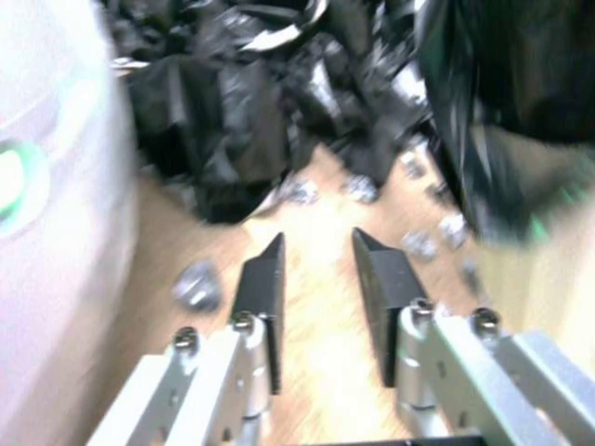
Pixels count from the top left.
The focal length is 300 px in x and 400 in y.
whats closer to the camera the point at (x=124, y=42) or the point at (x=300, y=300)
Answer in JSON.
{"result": "point at (x=300, y=300)"}
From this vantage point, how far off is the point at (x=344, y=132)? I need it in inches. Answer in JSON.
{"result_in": 24}
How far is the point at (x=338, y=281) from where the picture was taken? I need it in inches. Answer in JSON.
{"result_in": 17}
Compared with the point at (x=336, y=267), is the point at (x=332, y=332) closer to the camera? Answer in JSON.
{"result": true}
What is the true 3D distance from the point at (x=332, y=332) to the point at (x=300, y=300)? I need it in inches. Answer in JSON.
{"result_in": 2}
